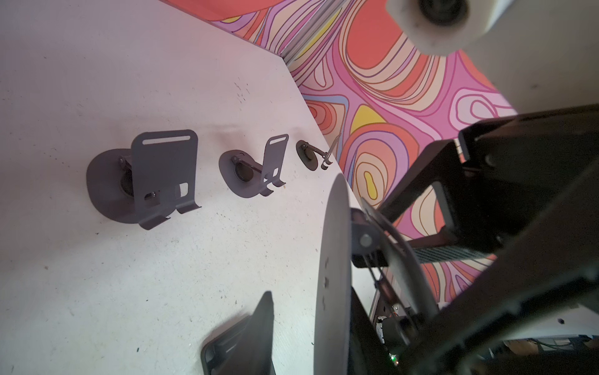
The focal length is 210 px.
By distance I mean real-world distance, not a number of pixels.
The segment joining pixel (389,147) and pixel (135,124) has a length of sixty-three centimetres.
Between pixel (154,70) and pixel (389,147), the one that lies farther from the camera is pixel (389,147).
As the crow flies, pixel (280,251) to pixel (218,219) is twelve centimetres.
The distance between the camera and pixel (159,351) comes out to nineteen centimetres.
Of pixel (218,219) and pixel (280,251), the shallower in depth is pixel (218,219).
